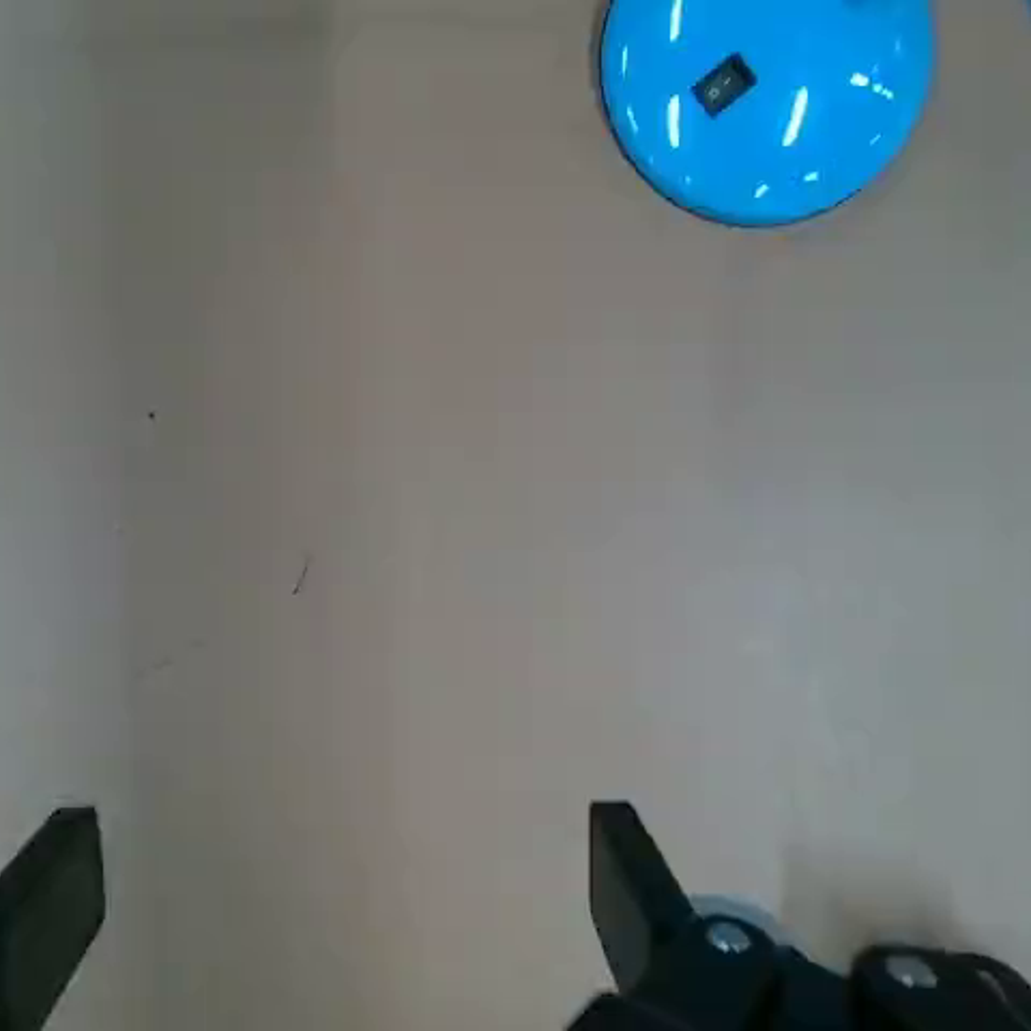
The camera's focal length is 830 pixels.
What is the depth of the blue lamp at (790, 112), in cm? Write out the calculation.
True size ≈ 12.8 cm
Edges: (606, 112), (918, 112)
Size in the image = 918 - 606 = 312 px
Distance = focal length * true size / size in the image = 830 * 12.8 / 312 = 34.1 cm
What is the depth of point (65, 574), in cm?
37.5
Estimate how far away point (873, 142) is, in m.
0.34
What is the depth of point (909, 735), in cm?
38.4
